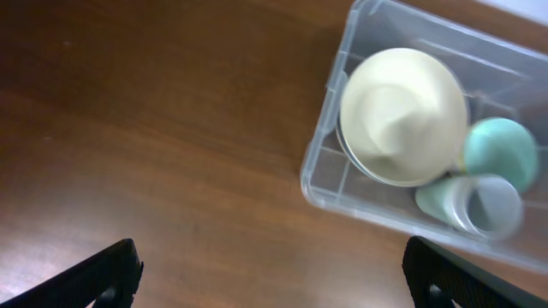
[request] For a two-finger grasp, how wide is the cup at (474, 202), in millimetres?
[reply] Around 73 millimetres.
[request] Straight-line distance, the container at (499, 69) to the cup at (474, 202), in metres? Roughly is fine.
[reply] Around 0.20 metres.
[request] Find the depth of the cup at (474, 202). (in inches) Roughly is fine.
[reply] Around 15 inches.
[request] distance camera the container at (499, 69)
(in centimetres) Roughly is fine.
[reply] Around 40 centimetres.
